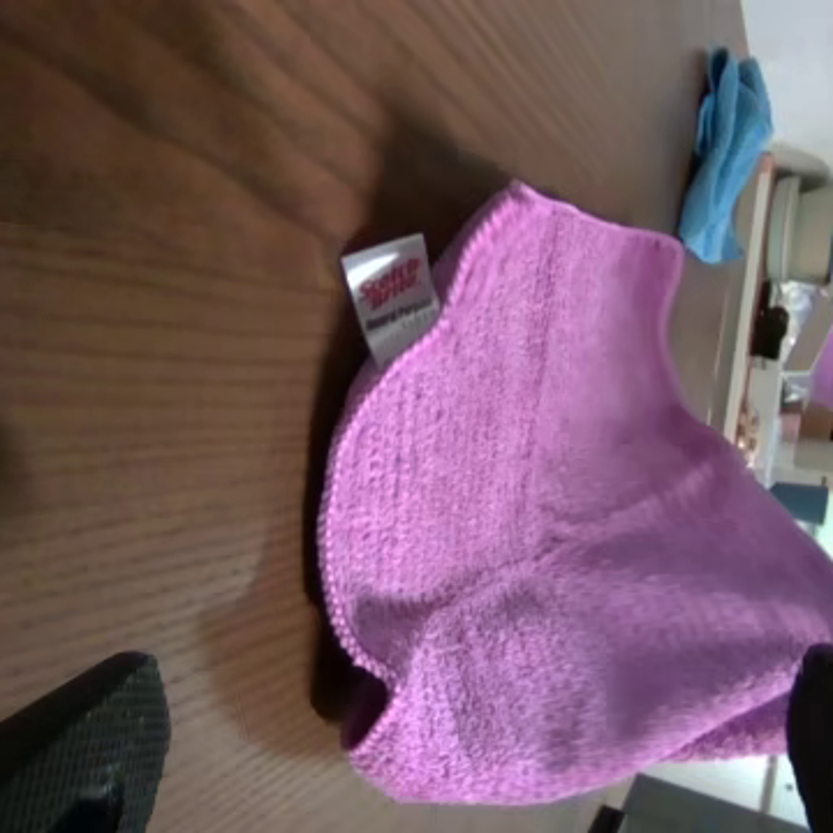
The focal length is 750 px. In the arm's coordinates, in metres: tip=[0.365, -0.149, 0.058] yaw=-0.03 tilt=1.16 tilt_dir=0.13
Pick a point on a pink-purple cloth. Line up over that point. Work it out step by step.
Pink-purple cloth: pixel (584, 593)
Going straight down, the gripper lands at: (72, 568)
Gap right in the picture ≈ 0.194 m
Gap up in the picture ≈ -0.099 m
Picture right, in the arm's axes = (cos(yaw), sin(yaw)) = (cos(-0.03), sin(-0.03)) = (1.000, -0.030)
Picture up, in the arm's axes = (-sin(yaw), cos(yaw)) = (0.030, 1.000)
Move = gap right × picture right + gap up × picture up = 0.194 × (1.000, -0.030) + (-0.099) × (0.030, 1.000) = (0.191, -0.105) m
New position = tip + move = (0.365, -0.149) + (0.191, -0.105) = (0.556, -0.254) m
Length of the move = √(0.191² + (-0.105)²) = 0.218 m
Lined up already (within 0.02 m)? 0.218 ≥ 0.02, so no
